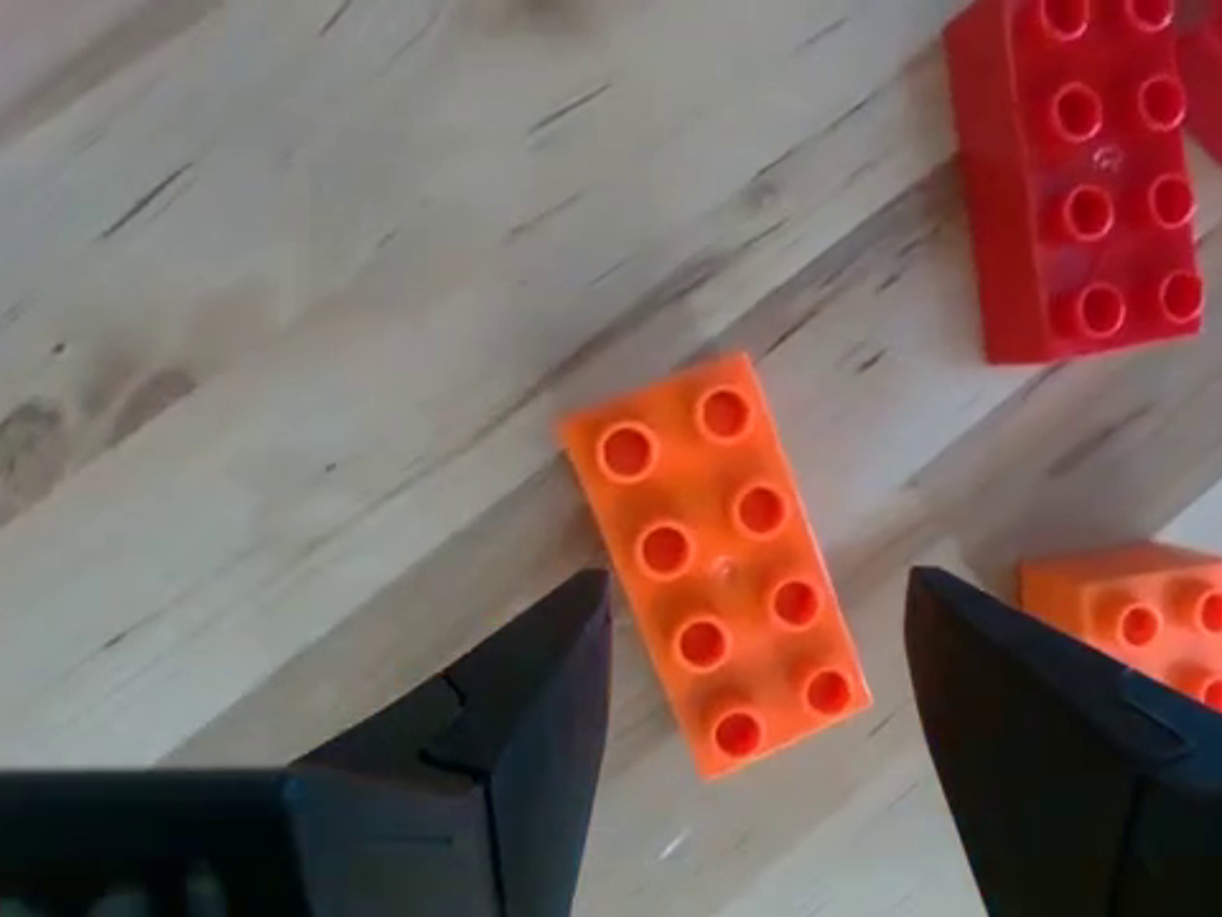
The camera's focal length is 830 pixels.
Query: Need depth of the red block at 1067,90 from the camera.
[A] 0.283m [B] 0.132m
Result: B
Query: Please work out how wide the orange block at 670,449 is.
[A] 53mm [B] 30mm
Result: B
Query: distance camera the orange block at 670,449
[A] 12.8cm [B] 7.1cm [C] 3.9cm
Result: A
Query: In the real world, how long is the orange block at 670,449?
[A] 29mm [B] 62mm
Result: B
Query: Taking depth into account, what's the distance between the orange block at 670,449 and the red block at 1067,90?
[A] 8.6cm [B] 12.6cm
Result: A
